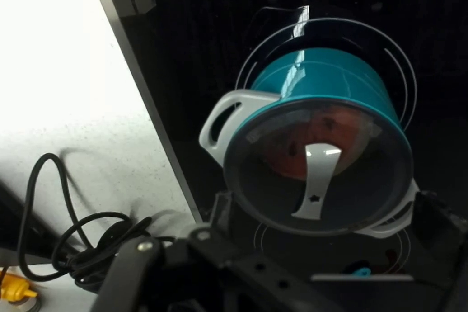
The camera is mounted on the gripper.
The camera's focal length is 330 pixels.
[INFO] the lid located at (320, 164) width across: 11.0 centimetres
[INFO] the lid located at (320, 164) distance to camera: 18.3 centimetres
